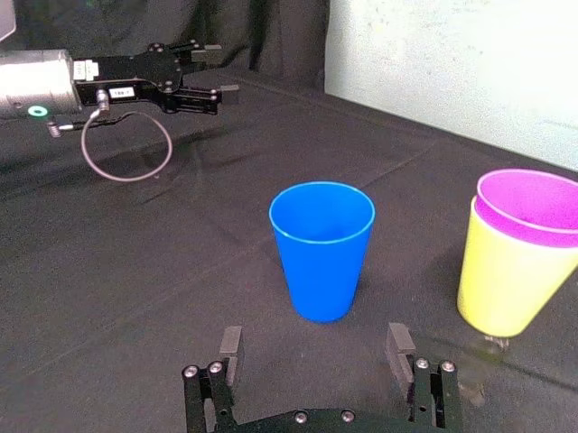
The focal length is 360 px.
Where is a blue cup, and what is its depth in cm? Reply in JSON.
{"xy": [322, 253], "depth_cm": 19.8}
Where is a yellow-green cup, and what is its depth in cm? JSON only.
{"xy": [501, 280], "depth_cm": 20.0}
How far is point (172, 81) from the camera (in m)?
0.342
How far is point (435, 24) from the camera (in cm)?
70.5
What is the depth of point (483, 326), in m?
0.230
